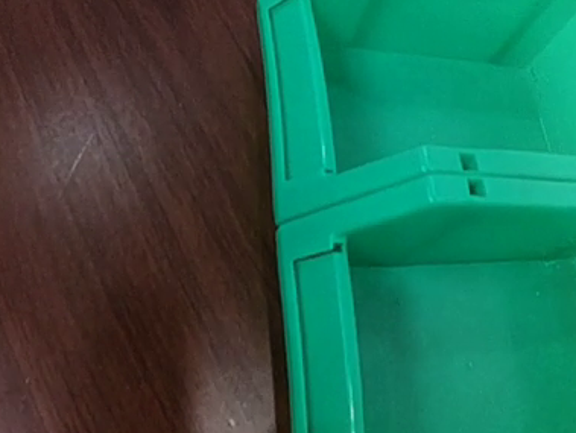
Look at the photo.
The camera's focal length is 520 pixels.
Looking at point x=327, y=325 and point x=75, y=170, the one further back is point x=75, y=170.
The distance from the camera to point x=131, y=145 exceeds that to point x=284, y=228 by 3.6 centimetres.
Comparing how far point x=376, y=123 and point x=280, y=369 are from the camera, the nearer is point x=280, y=369.
Point x=376, y=123 and point x=75, y=170 are 14.7 centimetres apart.
As the crow flies, point x=284, y=228 to point x=280, y=369 is 6.1 centimetres.
The depth of point x=31, y=243 is 20.5 centimetres.
Going straight from point x=31, y=243 to point x=327, y=325 covers 13.1 centimetres.
